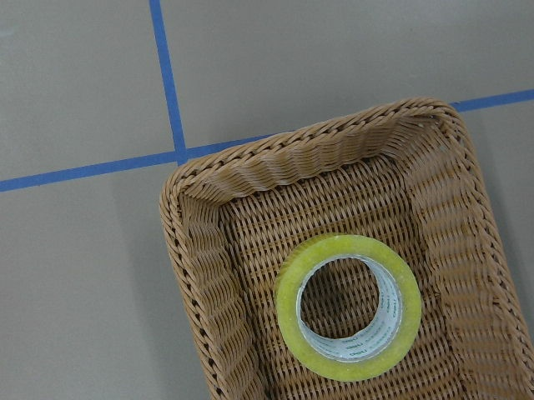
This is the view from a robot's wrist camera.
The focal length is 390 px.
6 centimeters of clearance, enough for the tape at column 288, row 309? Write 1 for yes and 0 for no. 0
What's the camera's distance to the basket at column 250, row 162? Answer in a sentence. The basket at column 250, row 162 sits 30.1 centimeters from the camera.
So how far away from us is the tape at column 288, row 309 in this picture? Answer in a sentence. From where the picture was taken, the tape at column 288, row 309 is about 29.7 centimeters away.
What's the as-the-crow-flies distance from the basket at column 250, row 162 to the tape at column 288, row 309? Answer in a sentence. The basket at column 250, row 162 and the tape at column 288, row 309 are 11.7 centimeters apart.
